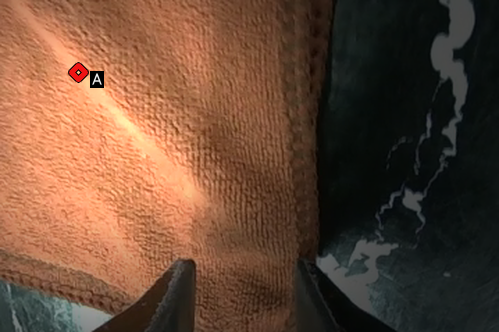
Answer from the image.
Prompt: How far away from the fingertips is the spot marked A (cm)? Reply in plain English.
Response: The fingertips are 6.9 cm from the spot marked A.

